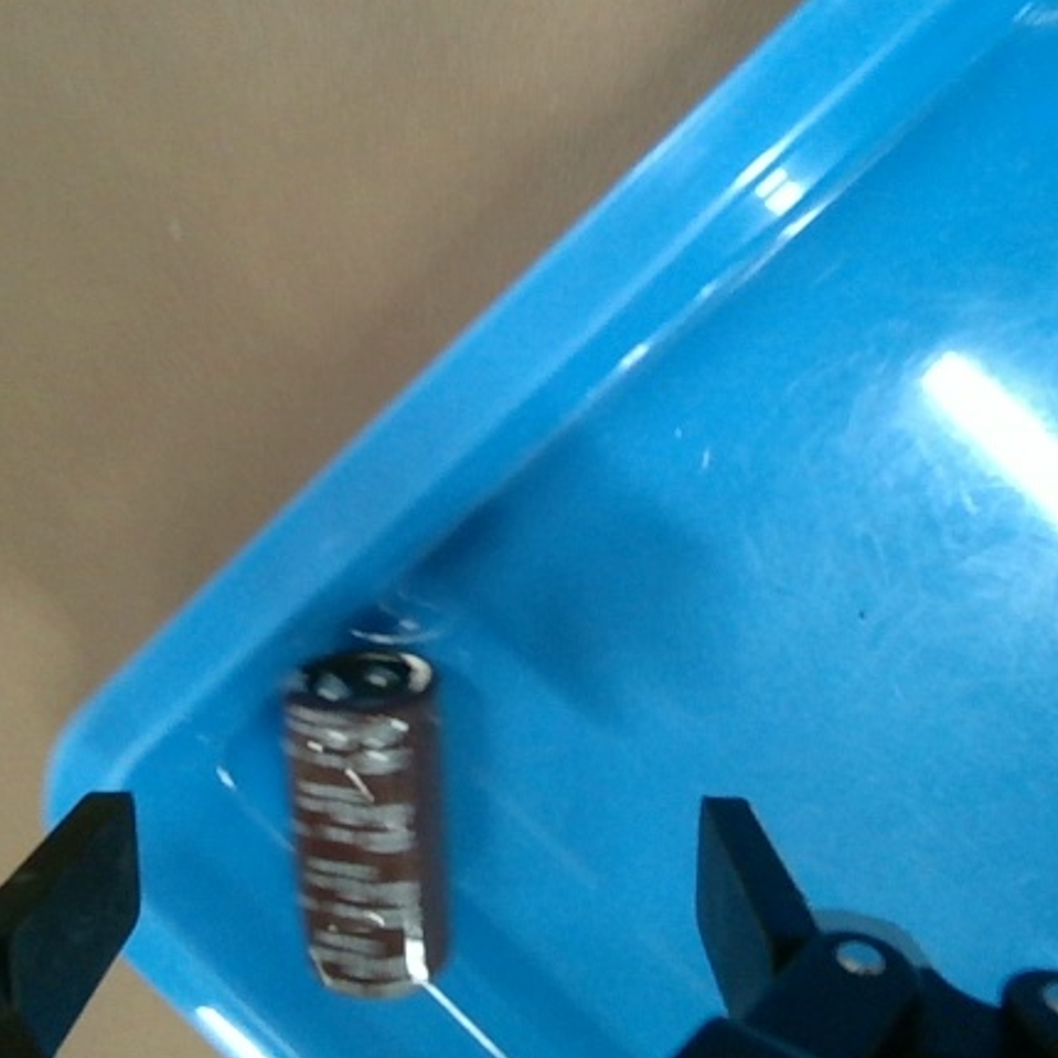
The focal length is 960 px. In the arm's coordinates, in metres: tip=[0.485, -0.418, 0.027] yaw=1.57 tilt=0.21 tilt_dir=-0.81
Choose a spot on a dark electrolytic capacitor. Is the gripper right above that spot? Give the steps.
Dark electrolytic capacitor: at (357, 709)
Going straight down, the gripper lands at: (433, 805)
Offset right in the image ≈ -0.012 m
Offset up in the image ≈ 0.020 m
Image right, in the arm's axes = (cos(yaw), sin(yaw)) = (cos(1.57), sin(1.57)) = (0.001, 1.000)
Image up, in the arm's axes = (-sin(yaw), cos(yaw)) = (-1.000, 0.001)
Move = offset right * image right + offset up * image up = -0.012 * (0.001, 1.000) + 0.020 * (-1.000, 0.001) = (-0.020, -0.012) m
Goal = tip + move = (0.485, -0.418) + (-0.020, -0.012) = (0.465, -0.430) m
Distance to move = sqrt((-0.020)^2 + (-0.012)^2) = 0.023 m
Lined up (within 0.02 m)? 0.023 >= 0.02, so no
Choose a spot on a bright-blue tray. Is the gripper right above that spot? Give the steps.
Bright-blue tray: at (827, 500)
Going straight down, the gripper lands at: (433, 805)
Offset right in the image ≈ 0.070 m
Offset up in the image ≈ 0.055 m
Image right, in the arm's axes = (cos(yaw), sin(yaw)) = (cos(1.57), sin(1.57)) = (0.001, 1.000)
Image up, in the arm's axes = (-sin(yaw), cos(yaw)) = (-1.000, 0.001)
Move = offset right * image right + offset up * image up = 0.070 * (0.001, 1.000) + 0.055 * (-1.000, 0.001) = (-0.055, 0.070) m
Goal = tip + move = (0.485, -0.418) + (-0.055, 0.070) = (0.430, -0.348) m
Distance to move = sqrt((-0.055)^2 + 0.070^2) = 0.089 m
Lined up (within 0.02 m)? 0.089 >= 0.02, so no
